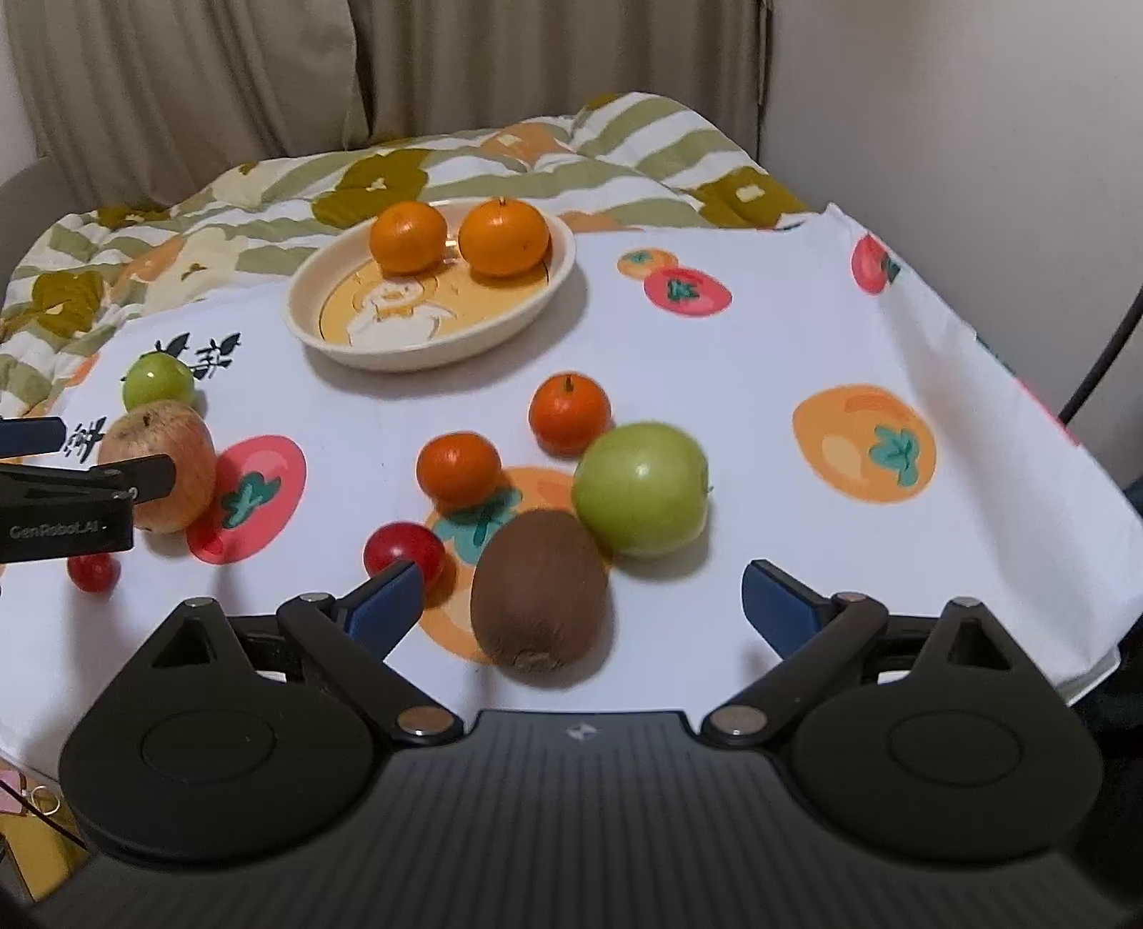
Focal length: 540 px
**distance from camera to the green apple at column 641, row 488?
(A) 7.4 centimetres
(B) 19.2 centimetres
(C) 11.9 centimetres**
(B)

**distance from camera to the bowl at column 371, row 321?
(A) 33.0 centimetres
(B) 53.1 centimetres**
(A)

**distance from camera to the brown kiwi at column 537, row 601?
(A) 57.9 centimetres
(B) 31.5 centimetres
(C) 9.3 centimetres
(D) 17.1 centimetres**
(D)

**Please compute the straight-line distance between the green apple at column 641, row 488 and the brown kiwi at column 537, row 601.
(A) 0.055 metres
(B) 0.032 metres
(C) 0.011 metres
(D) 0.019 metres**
(A)

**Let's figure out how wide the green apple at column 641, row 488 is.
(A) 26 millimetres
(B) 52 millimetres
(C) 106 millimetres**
(B)

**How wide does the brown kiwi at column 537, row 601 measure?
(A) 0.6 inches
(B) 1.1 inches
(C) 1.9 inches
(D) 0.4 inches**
(C)

